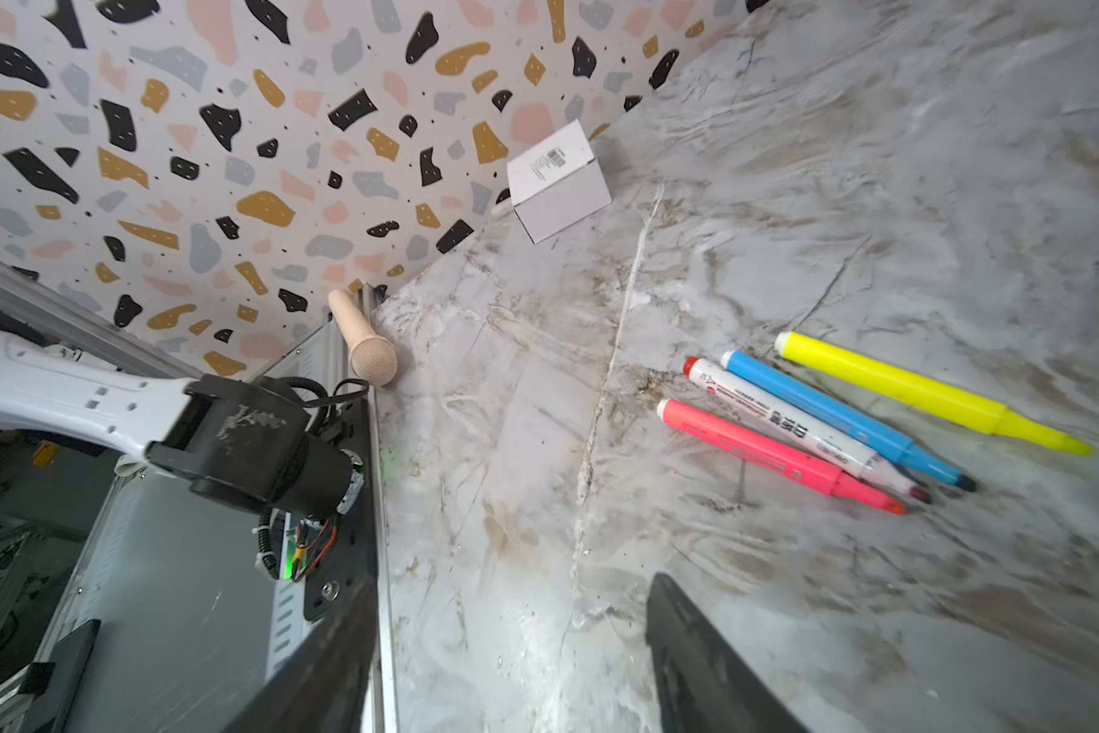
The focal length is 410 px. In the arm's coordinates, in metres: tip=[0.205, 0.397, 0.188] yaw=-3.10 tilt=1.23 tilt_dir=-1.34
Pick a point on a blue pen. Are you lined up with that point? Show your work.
Blue pen: pixel (865, 429)
Spot straight below the gripper: (671, 682)
Offset right in the picture ≈ 0.122 m
Offset up in the picture ≈ 0.091 m
Picture right, in the arm's axes = (cos(yaw), sin(yaw)) = (cos(-3.10), sin(-3.10)) = (-0.999, -0.042)
Picture up, in the arm's axes = (-sin(yaw), cos(yaw)) = (0.042, -0.999)
Move = offset right × picture right + offset up × picture up = 0.122 × (-0.999, -0.042) + 0.091 × (0.042, -0.999) = (-0.118, -0.096) m
Goal = tip + move = (0.205, 0.397) + (-0.118, -0.096) = (0.087, 0.301) m
Distance to move = √((-0.118)² + (-0.096)²) = 0.152 m
Lined up (within 0.02 m)? 0.152 ≥ 0.02, so no
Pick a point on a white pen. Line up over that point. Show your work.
White pen: pixel (824, 441)
Spot straight below the gripper: (671, 682)
Offset right in the picture ≈ 0.103 m
Offset up in the picture ≈ 0.089 m
Picture right, in the arm's axes = (cos(yaw), sin(yaw)) = (cos(-3.10), sin(-3.10)) = (-0.999, -0.042)
Picture up, in the arm's axes = (-sin(yaw), cos(yaw)) = (0.042, -0.999)
Move = offset right × picture right + offset up × picture up = 0.103 × (-0.999, -0.042) + 0.089 × (0.042, -0.999) = (-0.099, -0.093) m
Goal = tip + move = (0.205, 0.397) + (-0.099, -0.093) = (0.106, 0.304) m
Distance to move = √((-0.099)² + (-0.093)²) = 0.136 m
Lined up before the move (within 0.02 m)? 0.136 ≥ 0.02, so no
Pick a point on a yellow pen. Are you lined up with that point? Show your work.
Yellow pen: pixel (950, 403)
Spot straight below the gripper: (671, 682)
Offset right in the picture ≈ 0.159 m
Offset up in the picture ≈ 0.094 m
Picture right, in the arm's axes = (cos(yaw), sin(yaw)) = (cos(-3.10), sin(-3.10)) = (-0.999, -0.042)
Picture up, in the arm's axes = (-sin(yaw), cos(yaw)) = (0.042, -0.999)
Move = offset right × picture right + offset up × picture up = 0.159 × (-0.999, -0.042) + 0.094 × (0.042, -0.999) = (-0.155, -0.101) m
Goal = tip + move = (0.205, 0.397) + (-0.155, -0.101) = (0.050, 0.296) m
Distance to move = √((-0.155)² + (-0.101)²) = 0.185 m
Lined up (within 0.02 m)? 0.185 ≥ 0.02, so no
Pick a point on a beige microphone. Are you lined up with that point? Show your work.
Beige microphone: pixel (372, 352)
Spot straight below the gripper: (671, 682)
Offset right in the picture ≈ -0.234 m
Offset up in the picture ≈ 0.269 m
Picture right, in the arm's axes = (cos(yaw), sin(yaw)) = (cos(-3.10), sin(-3.10)) = (-0.999, -0.042)
Picture up, in the arm's axes = (-sin(yaw), cos(yaw)) = (0.042, -0.999)
Move = offset right × picture right + offset up × picture up = -0.234 × (-0.999, -0.042) + 0.269 × (0.042, -0.999) = (0.245, -0.259) m
Goal = tip + move = (0.205, 0.397) + (0.245, -0.259) = (0.450, 0.138) m
Distance to move = √(0.245² + (-0.259)²) = 0.357 m
Lined up (within 0.02 m)? 0.357 ≥ 0.02, so no
